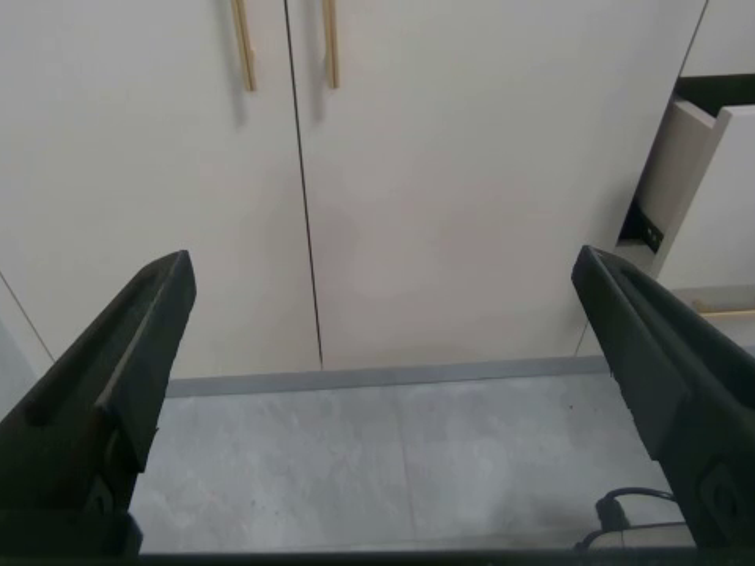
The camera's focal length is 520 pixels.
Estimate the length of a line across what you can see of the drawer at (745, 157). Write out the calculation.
Real size: about 23.6 cm
Edges: (741, 81), (752, 283)
Size in pixels = sqrt((752 - 741)^2 + (283 - 81)^2) = 202 px
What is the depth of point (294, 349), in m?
0.787
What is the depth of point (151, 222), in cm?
61.6
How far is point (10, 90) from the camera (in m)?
0.504
